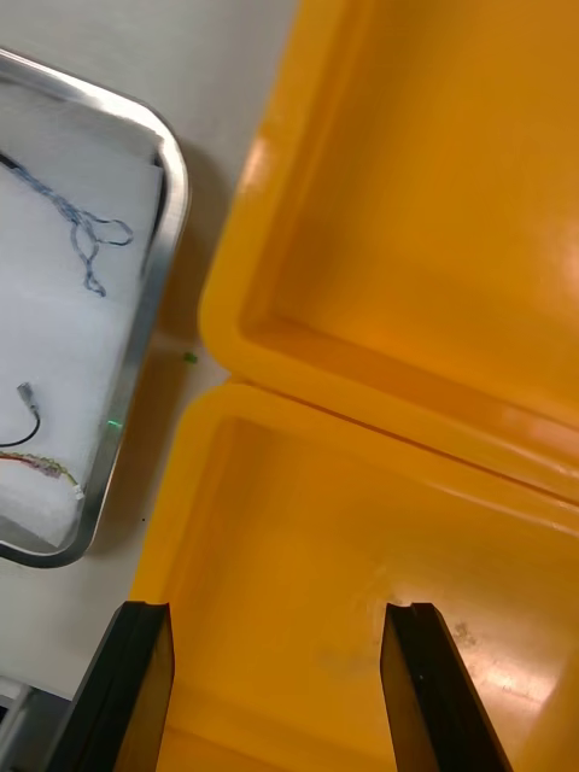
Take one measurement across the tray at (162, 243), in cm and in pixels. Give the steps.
True size ≈ 22.9 cm
Opposite edges: (94, 85), (94, 536)
Size in the image = 536 − 85 = 451 px
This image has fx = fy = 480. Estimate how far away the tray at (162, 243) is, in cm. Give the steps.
Distance = focal length × true size ÷ size in the image = 480 × 22.9 ÷ 451 = 24.4 cm
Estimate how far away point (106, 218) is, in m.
0.244
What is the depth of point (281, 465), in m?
0.278
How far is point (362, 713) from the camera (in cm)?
31.9
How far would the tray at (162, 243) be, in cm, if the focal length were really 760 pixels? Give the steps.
Distance = focal length × true size ÷ size in the image = 760 × 22.9 ÷ 451 = 38.6 cm
